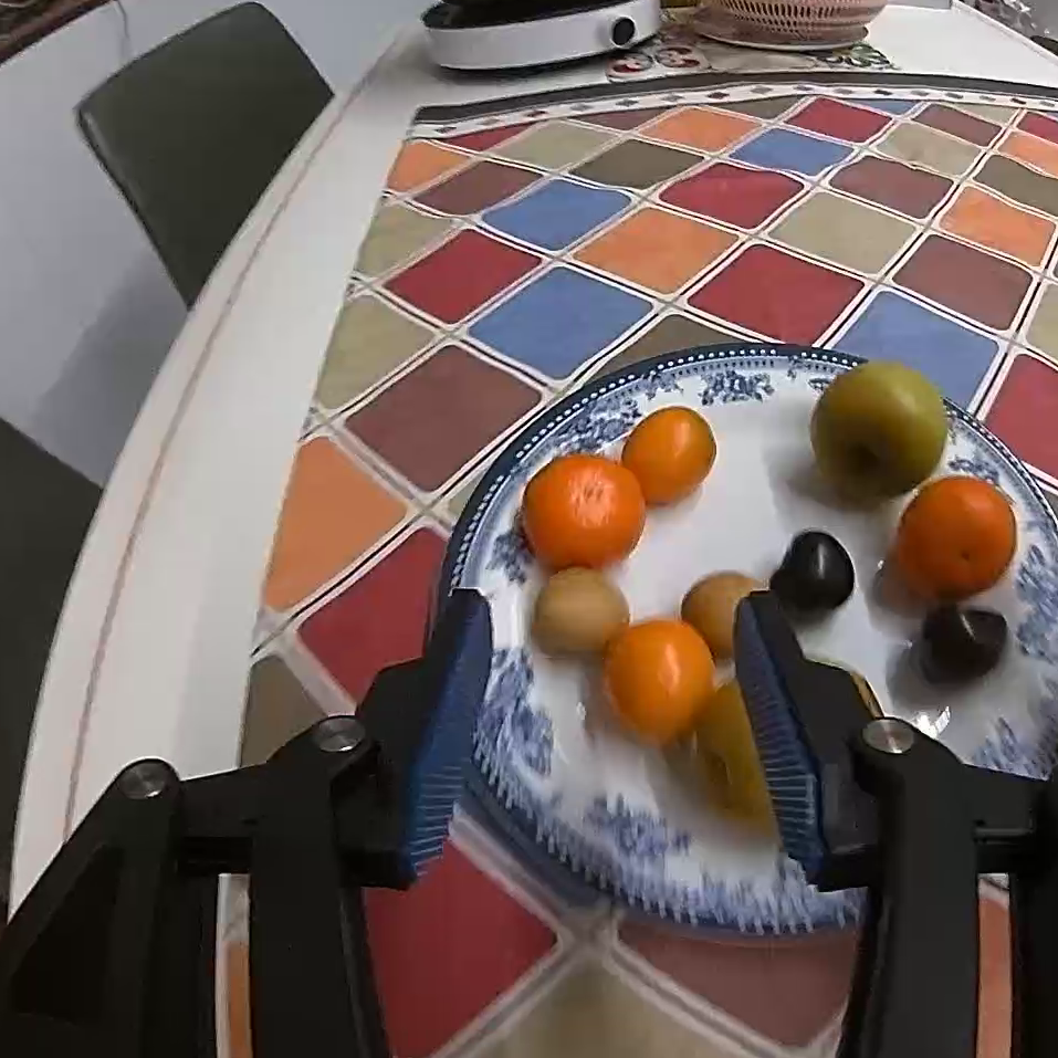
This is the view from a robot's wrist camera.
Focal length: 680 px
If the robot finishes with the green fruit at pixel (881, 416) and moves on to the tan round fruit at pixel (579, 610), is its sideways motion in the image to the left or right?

left

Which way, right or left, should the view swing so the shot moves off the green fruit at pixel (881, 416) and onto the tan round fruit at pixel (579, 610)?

left

